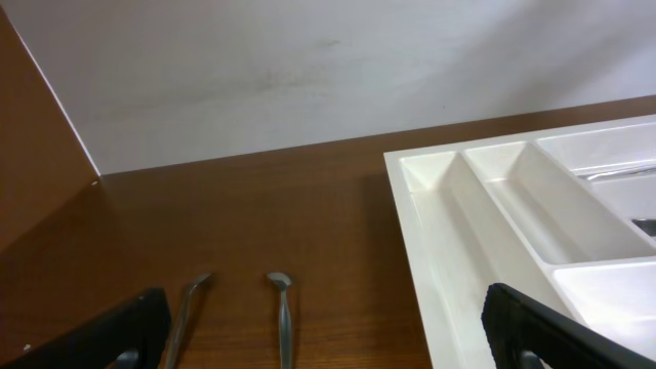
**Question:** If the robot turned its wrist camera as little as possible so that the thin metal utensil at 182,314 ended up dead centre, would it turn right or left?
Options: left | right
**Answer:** left

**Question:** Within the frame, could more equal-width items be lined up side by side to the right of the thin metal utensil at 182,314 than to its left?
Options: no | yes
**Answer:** yes

